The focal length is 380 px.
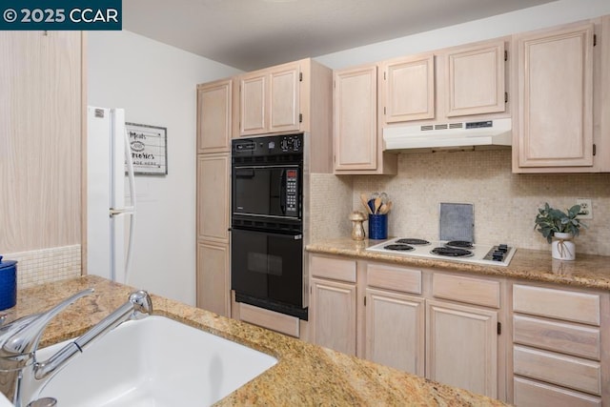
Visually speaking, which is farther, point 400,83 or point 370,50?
point 370,50

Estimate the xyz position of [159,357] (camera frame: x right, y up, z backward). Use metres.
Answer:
(-0.43, -0.46, -1.12)

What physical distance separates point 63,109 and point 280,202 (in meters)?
1.47

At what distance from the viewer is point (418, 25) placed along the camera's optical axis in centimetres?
269

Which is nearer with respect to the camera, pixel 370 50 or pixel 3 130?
pixel 3 130

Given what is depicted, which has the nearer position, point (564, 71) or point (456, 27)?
point (564, 71)

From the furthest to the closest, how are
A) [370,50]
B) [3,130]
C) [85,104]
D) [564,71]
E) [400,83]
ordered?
[370,50], [400,83], [564,71], [85,104], [3,130]

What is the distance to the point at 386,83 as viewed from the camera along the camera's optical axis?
2580mm

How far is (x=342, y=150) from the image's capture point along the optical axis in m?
2.78

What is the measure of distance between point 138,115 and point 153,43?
1.99 ft

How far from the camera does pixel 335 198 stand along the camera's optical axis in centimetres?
290

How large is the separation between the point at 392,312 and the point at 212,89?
2.26 meters

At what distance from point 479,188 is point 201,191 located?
2.20 m

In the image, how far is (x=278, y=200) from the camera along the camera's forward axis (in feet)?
8.89

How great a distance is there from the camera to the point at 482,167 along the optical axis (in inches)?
102

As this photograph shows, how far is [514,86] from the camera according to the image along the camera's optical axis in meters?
2.17

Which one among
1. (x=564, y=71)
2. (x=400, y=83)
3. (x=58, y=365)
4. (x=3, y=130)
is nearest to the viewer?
(x=58, y=365)

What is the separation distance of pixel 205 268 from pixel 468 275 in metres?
2.14

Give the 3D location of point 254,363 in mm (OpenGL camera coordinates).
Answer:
(-123, -394, -930)

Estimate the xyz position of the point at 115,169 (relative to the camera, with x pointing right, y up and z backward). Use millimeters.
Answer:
(-1021, 185, -2039)

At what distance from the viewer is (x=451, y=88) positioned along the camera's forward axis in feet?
7.73

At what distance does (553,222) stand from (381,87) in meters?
1.35

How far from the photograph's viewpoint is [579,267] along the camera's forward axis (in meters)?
1.92
